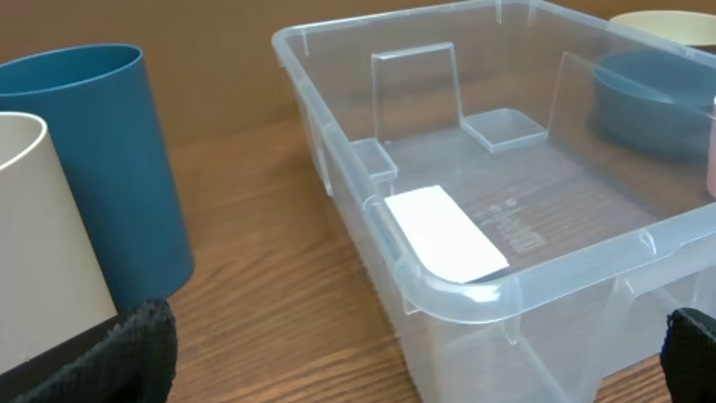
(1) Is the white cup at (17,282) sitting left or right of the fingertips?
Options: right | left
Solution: left
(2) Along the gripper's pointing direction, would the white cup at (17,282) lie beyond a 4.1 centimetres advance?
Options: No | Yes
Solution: Yes
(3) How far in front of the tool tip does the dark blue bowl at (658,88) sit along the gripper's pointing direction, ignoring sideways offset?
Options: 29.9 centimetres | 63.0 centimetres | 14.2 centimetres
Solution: 29.9 centimetres
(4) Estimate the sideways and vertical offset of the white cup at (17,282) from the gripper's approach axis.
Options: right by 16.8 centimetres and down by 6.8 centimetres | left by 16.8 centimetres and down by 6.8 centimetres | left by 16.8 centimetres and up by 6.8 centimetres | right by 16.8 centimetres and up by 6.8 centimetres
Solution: left by 16.8 centimetres and down by 6.8 centimetres
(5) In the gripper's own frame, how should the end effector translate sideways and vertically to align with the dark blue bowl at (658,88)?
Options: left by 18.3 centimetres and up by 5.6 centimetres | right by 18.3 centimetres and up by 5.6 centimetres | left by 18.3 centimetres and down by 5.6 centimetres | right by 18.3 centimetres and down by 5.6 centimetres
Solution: right by 18.3 centimetres and down by 5.6 centimetres
